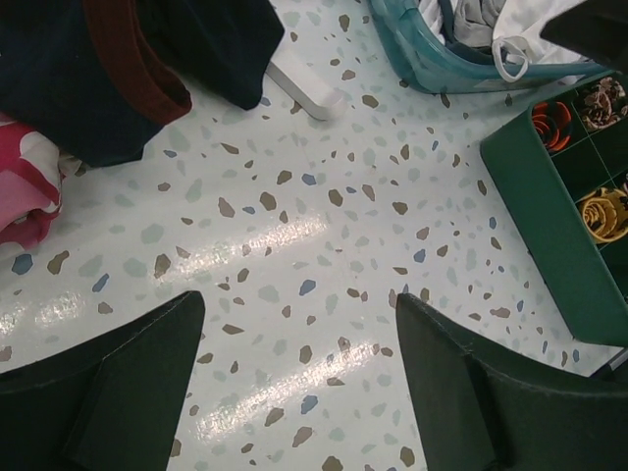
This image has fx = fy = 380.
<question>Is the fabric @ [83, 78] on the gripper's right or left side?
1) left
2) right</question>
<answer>1</answer>
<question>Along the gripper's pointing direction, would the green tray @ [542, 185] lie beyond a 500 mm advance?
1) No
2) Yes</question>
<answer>1</answer>
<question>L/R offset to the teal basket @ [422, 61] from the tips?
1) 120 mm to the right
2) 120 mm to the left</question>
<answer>1</answer>
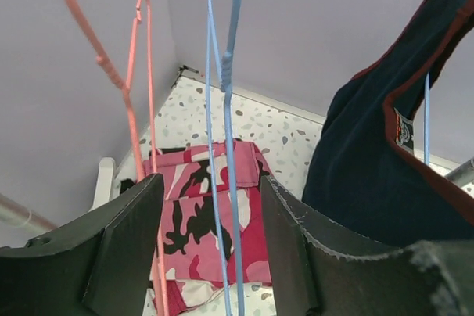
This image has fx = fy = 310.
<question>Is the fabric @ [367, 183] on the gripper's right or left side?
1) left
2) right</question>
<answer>2</answer>
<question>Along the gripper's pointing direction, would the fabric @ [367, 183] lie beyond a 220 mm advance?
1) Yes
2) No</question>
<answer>2</answer>
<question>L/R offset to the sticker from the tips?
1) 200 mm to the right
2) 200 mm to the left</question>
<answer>1</answer>
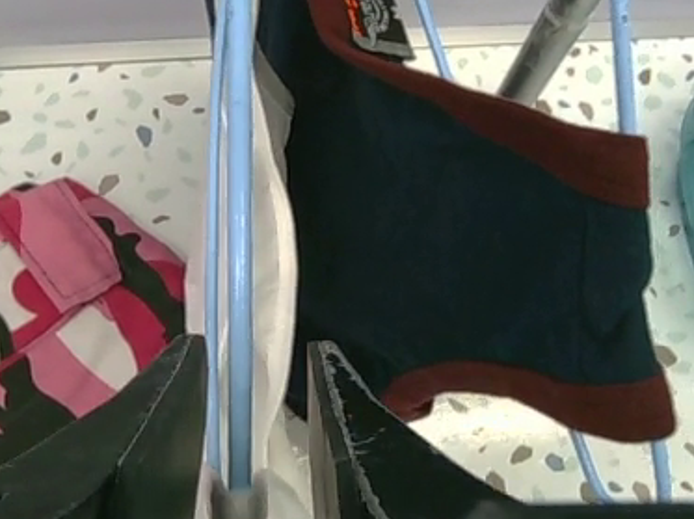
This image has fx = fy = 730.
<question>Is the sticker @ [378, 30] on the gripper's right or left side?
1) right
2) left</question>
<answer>1</answer>
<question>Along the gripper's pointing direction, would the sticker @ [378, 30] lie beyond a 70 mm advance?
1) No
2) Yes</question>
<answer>2</answer>
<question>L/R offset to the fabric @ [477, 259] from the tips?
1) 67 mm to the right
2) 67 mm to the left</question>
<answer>1</answer>
